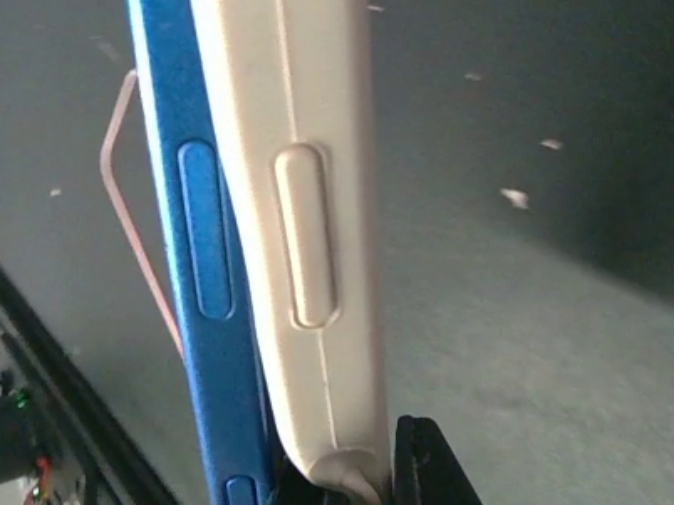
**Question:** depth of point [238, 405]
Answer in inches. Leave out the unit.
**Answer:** 2.7

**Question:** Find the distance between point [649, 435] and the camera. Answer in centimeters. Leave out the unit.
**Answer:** 15.8

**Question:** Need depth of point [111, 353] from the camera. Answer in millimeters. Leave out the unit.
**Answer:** 407

